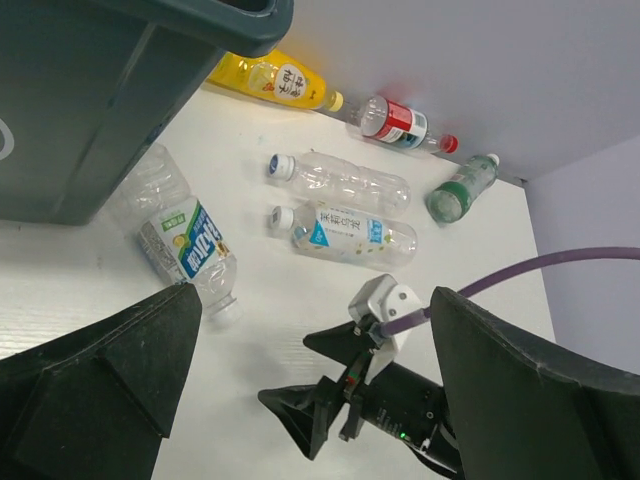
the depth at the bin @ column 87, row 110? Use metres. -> 0.224
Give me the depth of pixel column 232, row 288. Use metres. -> 0.451
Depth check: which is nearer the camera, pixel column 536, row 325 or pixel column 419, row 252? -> pixel column 419, row 252
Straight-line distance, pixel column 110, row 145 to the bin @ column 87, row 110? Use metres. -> 0.043
